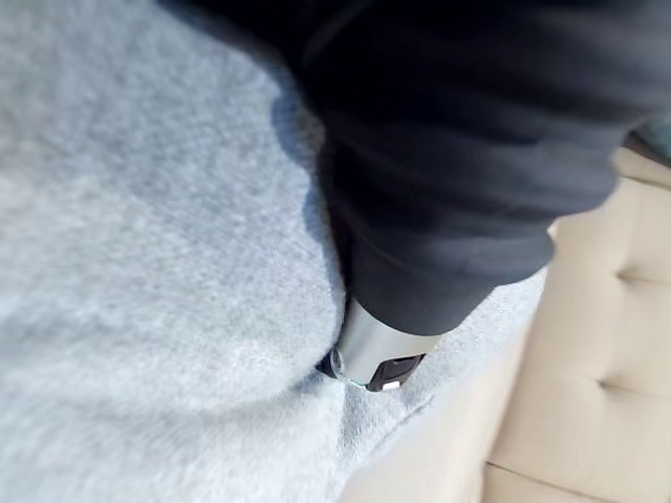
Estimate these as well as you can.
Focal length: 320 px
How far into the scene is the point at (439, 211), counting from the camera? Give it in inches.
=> 2.4 inches.
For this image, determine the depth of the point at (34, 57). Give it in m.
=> 0.043 meters.
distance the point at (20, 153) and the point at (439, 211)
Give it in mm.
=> 68 millimeters.
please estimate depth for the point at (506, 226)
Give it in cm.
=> 6.4 centimeters.
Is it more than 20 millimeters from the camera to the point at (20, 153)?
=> Yes.
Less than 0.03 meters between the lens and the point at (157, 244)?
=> No.
